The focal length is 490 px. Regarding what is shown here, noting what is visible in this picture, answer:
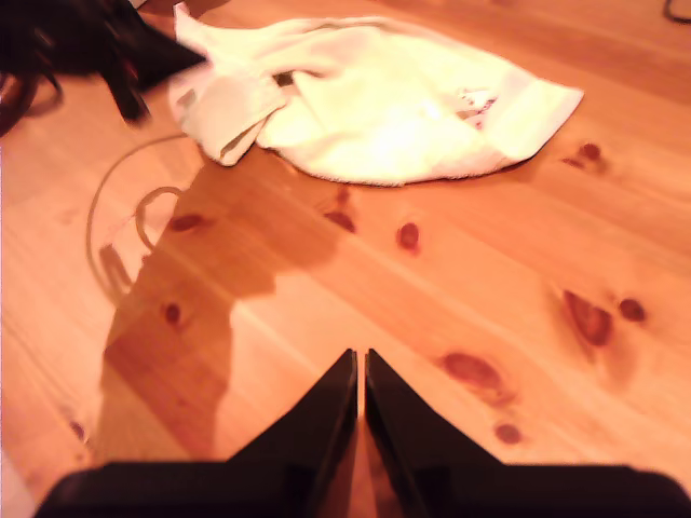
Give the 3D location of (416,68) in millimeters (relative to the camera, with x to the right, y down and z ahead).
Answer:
(57, -171, 442)

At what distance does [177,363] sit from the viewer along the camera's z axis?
350 mm

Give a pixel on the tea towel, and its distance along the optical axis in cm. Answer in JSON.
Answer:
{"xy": [379, 107], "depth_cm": 43.3}

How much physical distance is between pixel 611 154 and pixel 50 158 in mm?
510

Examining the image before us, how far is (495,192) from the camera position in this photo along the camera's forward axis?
0.37 meters

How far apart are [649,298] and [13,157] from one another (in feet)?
1.91

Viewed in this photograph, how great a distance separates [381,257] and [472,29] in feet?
0.84

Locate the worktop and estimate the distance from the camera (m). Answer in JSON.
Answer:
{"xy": [454, 313], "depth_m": 0.327}

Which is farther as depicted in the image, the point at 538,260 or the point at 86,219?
the point at 86,219

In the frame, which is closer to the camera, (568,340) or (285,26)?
(568,340)

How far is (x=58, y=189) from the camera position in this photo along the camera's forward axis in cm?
46.8

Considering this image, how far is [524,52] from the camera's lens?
0.43m

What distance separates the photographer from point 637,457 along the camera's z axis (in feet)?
0.87

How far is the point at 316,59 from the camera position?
458mm

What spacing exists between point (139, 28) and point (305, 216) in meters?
0.19

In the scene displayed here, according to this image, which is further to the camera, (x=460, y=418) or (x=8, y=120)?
(x=8, y=120)

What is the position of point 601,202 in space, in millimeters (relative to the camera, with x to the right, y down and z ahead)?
(174, -40, 345)

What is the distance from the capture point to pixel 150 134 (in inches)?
19.03

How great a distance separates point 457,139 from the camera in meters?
0.37
